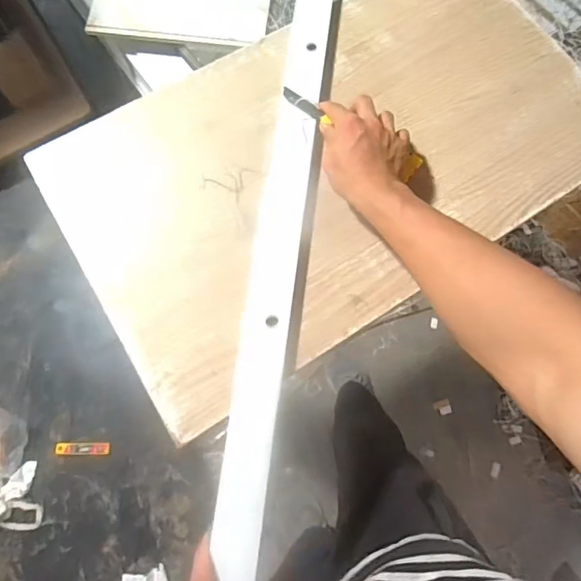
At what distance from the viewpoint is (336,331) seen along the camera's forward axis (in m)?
0.54

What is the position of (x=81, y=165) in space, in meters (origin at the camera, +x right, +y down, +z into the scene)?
(-0.241, -0.147, 0.570)

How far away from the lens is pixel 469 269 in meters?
0.38

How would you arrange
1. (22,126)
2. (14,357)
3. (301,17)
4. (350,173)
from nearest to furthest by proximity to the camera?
(350,173), (301,17), (14,357), (22,126)

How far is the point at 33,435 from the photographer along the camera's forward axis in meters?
1.30

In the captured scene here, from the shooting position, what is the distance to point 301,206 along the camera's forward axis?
56.0cm

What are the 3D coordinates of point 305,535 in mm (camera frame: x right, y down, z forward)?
(39, 598, 1279)

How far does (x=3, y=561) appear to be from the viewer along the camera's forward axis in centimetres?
122.5

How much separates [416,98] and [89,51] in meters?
1.49

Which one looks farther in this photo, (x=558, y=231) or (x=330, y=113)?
(x=558, y=231)

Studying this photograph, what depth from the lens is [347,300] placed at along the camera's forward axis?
550mm

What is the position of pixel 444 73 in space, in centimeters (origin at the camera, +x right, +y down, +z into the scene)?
(19.7, -27.6, 60.0)

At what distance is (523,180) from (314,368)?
91.5 centimetres

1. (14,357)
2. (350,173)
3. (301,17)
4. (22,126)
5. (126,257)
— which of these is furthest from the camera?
(22,126)

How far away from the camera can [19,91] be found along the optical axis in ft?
4.56

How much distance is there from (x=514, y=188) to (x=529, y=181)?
0.02 m

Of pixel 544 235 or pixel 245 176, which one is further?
pixel 544 235

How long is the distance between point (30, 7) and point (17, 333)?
102.8 cm

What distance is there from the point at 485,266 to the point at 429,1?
0.44m

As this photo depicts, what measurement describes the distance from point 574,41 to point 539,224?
516 mm

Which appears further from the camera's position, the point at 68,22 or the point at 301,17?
the point at 68,22

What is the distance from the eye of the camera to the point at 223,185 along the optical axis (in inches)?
22.87

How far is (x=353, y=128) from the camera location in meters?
0.50
